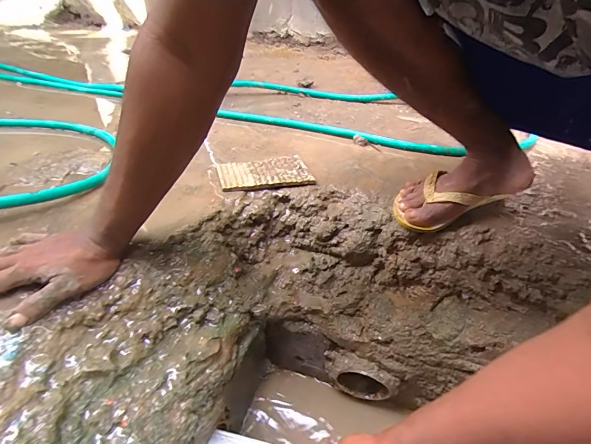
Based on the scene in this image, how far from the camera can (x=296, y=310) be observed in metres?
0.501

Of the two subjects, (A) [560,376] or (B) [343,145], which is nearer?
(A) [560,376]

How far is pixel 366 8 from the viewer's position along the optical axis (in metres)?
0.366

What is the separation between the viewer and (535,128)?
43.1cm

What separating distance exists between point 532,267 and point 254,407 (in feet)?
1.595

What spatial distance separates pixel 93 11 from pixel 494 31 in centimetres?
281.7

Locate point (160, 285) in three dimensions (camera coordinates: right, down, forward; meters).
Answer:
(-0.176, 0.083, 0.432)

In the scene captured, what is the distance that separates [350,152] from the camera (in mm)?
699

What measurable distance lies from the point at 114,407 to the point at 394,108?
90.3 cm

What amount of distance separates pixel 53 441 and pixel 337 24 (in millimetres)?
527

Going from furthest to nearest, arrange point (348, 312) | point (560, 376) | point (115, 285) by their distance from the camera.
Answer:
1. point (348, 312)
2. point (115, 285)
3. point (560, 376)

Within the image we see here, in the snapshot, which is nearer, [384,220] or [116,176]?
[116,176]

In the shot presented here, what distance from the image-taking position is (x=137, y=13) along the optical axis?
232.3 cm

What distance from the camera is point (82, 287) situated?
0.379 meters

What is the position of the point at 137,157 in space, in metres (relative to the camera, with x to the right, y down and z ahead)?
(-0.161, -0.067, 0.340)

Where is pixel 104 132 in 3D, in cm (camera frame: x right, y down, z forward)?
(-40.2, -18.9, 70.1)

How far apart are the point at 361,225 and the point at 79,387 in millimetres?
416

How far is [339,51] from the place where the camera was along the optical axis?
1580 mm

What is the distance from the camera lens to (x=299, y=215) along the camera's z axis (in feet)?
1.842

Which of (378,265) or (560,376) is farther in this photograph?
(378,265)

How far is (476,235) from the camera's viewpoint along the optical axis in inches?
18.70

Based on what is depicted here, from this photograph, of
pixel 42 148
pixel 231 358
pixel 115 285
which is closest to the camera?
pixel 115 285

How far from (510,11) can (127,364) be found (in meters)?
0.488
